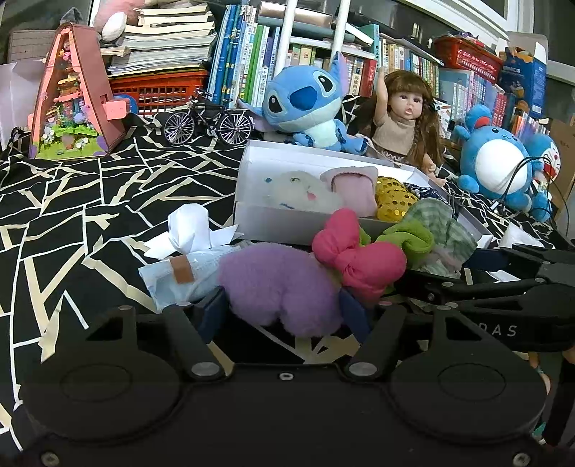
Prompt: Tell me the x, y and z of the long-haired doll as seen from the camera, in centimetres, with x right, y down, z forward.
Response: (23.6, -22.3, 48.8)

